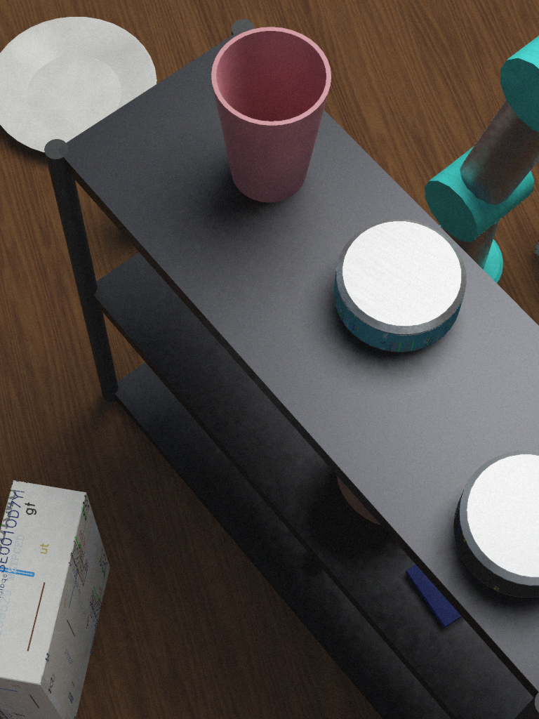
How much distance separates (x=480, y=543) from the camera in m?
0.827

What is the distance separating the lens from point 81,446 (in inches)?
53.13

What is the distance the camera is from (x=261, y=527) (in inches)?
51.20

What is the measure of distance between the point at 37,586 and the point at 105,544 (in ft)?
0.768

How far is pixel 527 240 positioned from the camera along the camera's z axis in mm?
1453

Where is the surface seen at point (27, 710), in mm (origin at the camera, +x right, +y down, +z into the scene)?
(-202, 292, 1158)

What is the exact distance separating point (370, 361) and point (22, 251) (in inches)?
24.63

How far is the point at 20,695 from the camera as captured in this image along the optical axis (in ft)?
3.610

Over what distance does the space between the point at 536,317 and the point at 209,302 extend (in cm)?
57.6

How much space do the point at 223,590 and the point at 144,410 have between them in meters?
0.191

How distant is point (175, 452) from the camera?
133.1cm

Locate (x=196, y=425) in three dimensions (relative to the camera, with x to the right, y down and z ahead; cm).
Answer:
(-7.0, 6.4, 134.3)

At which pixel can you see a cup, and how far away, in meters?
(270, 93), 0.941 meters

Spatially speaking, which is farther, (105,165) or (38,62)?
(38,62)

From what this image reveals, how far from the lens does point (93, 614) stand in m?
1.247

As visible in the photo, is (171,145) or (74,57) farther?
(74,57)

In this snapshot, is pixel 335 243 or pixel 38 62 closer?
pixel 335 243

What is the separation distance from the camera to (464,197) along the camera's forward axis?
48.85 inches
